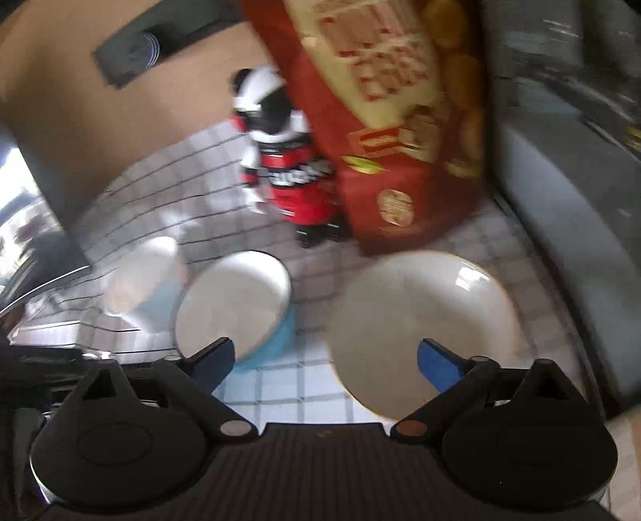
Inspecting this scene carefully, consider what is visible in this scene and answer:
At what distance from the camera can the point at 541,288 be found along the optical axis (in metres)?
0.261

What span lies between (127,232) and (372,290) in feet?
1.495

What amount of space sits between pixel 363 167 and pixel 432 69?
0.390 feet

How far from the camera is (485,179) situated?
344 millimetres

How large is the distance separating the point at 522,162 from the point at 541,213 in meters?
0.059

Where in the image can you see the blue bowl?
(234, 307)

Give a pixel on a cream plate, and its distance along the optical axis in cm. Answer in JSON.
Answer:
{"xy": [425, 321], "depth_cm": 26.9}

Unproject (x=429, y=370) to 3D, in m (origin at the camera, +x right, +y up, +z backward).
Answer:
(0.042, -0.040, -0.111)

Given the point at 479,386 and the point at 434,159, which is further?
the point at 434,159

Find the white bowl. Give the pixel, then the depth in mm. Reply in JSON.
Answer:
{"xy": [138, 281], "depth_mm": 417}

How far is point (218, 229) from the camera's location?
16.98 inches

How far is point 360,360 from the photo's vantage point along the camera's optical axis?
248mm

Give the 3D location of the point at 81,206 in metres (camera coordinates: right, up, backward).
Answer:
(-0.476, 0.125, -0.440)

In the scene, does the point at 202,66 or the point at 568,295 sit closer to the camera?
the point at 568,295

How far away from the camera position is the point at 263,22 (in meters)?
0.158

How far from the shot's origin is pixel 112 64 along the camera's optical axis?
27.3 cm

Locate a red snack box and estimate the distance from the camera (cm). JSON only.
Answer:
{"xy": [401, 120], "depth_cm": 22.3}

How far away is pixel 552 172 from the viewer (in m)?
0.205

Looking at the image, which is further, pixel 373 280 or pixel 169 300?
pixel 169 300

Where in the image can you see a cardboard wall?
(80,120)

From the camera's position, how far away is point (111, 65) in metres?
0.275

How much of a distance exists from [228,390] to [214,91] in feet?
1.252
